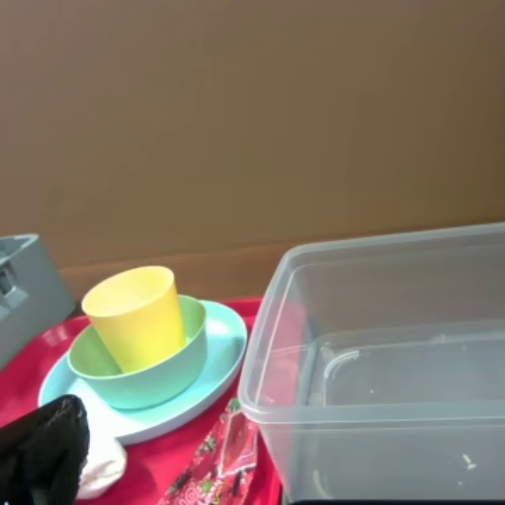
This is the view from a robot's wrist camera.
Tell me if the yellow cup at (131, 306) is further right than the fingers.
no
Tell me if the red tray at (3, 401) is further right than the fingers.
no
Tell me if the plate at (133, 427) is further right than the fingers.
no
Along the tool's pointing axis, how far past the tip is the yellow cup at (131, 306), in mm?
About 252mm along the axis.
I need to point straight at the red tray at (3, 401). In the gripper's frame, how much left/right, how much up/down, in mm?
It's 268mm to the left and 215mm down in the gripper's frame.
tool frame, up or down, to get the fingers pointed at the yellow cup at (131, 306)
Shift down.
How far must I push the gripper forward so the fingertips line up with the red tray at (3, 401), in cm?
The red tray at (3, 401) is 23.2cm ahead.
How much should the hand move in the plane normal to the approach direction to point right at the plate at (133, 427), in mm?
To line the gripper up with the plate at (133, 427) in its own frame, it should move 133mm to the left and 197mm down.
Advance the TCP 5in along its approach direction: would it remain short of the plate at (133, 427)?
yes
